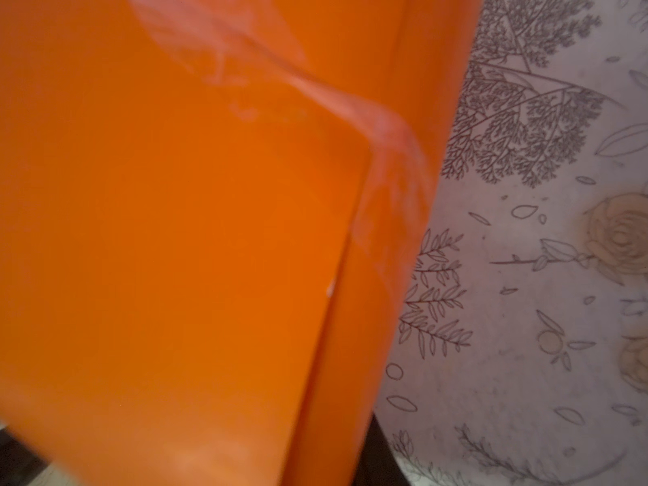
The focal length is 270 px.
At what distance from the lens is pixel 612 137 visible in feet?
0.314

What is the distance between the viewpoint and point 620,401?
9.3 centimetres

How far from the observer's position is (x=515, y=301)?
3.95 inches

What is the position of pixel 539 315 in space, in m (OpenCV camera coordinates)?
(0.078, 0.024, 0.099)

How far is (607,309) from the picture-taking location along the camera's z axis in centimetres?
9.4

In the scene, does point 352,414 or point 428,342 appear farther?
point 428,342

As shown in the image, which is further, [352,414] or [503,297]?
[503,297]

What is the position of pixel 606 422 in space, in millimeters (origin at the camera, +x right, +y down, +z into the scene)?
(96, 57, 93)

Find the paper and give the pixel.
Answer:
(150, 232)

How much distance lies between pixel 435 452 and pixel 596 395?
0.190ft

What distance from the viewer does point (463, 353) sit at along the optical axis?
0.103m

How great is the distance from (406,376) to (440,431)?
0.021m

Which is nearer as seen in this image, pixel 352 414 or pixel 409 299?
pixel 352 414

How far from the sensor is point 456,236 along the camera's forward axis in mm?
105

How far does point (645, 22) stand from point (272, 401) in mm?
186

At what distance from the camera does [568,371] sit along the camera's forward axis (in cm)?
9.6

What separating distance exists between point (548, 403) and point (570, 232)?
0.057 m

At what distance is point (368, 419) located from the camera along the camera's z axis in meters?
0.074
